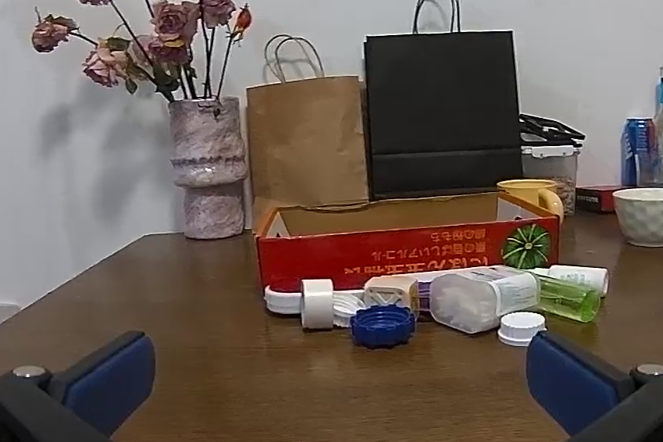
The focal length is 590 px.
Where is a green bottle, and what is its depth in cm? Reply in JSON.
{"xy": [568, 298], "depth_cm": 48.6}
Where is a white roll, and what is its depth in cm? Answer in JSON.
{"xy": [319, 302], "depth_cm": 50.8}
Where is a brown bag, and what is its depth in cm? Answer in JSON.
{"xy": [307, 140], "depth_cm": 101.1}
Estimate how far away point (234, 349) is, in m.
0.49
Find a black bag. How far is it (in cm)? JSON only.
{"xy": [443, 113], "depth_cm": 95.2}
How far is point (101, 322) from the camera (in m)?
0.57
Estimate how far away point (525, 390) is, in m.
0.37
